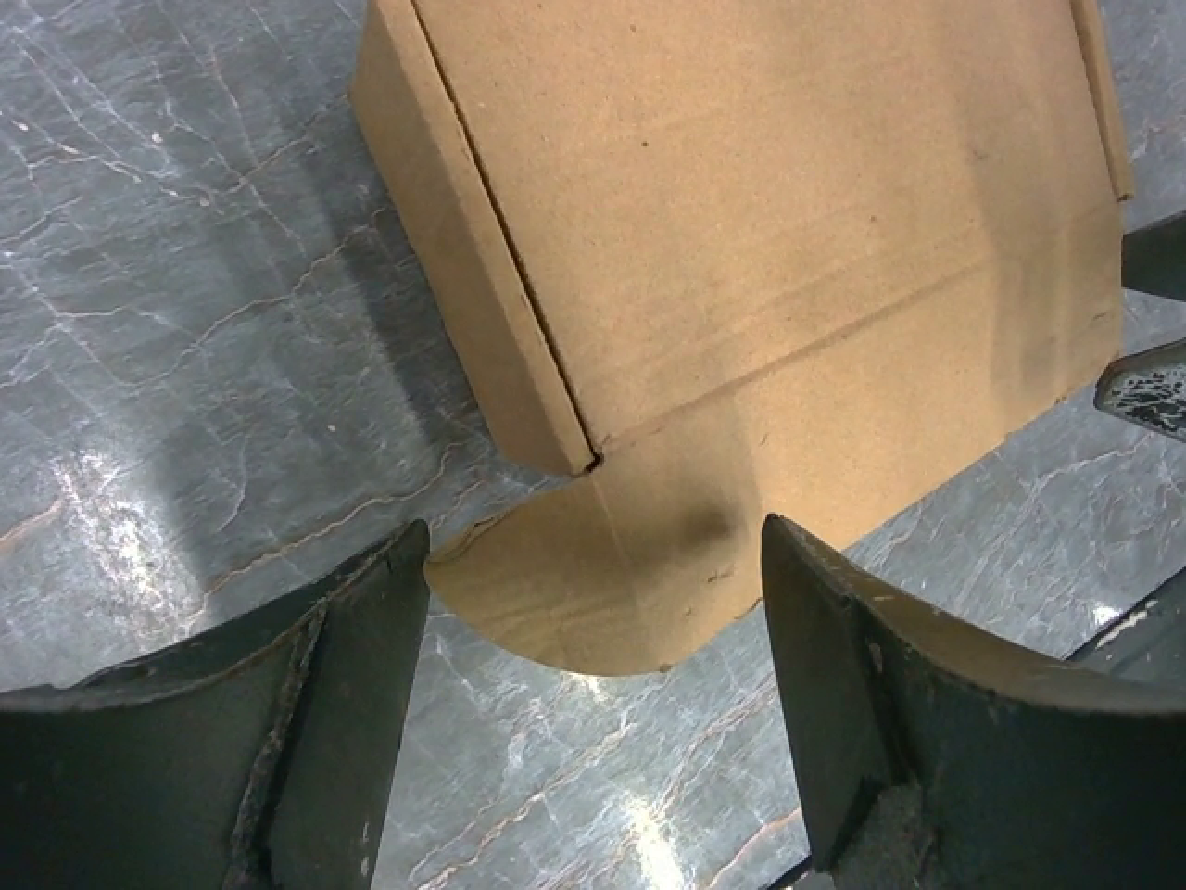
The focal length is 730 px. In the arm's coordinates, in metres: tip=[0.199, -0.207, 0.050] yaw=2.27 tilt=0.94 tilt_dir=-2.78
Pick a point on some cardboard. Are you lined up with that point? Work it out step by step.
Cardboard: at (764, 254)
Going straight down, the gripper lands at: (593, 541)
Gap right in the image ≈ 0.033 m
Gap up in the image ≈ 0.060 m
Image right, in the arm's axes = (cos(yaw), sin(yaw)) = (cos(2.27), sin(2.27)) = (-0.644, 0.765)
Image up, in the arm's axes = (-sin(yaw), cos(yaw)) = (-0.765, -0.644)
Move = gap right × image right + gap up × image up = 0.033 × (-0.644, 0.765) + 0.060 × (-0.765, -0.644) = (-0.067, -0.013) m
New position = tip + move = (0.199, -0.207) + (-0.067, -0.013) = (0.132, -0.220) m
Length of the move = √((-0.067)² + (-0.013)²) = 0.068 m
Lined up (within 0.02 m)? 0.068 ≥ 0.02, so no
